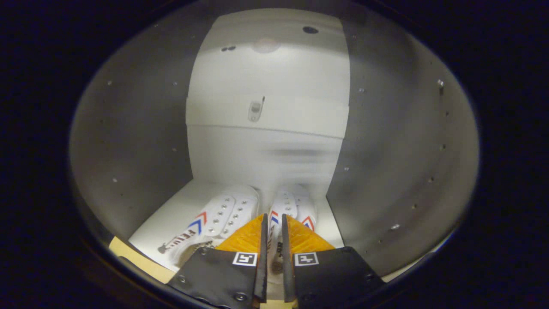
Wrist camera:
The back wall @ (266, 86) closer than 290 mm to the lens? Reply YES or NO.
YES.
Find the distance between the point at (374, 163) and the camera.
Approximately 145 mm.
How far away from the viewer does the small metal fitting @ (256, 111) sit?
Approximately 247 mm.
how far past the point at (341, 243) is the point at (185, 161), depth-wise
Approximately 119 mm.
Pick the nearer of the point at (324, 137) and the point at (365, 95).
The point at (365, 95).
What's the range from the camera to the point at (278, 100)?
Approximately 237 mm.
Quick one: depth of the point at (172, 138)?
Approximately 228 mm.
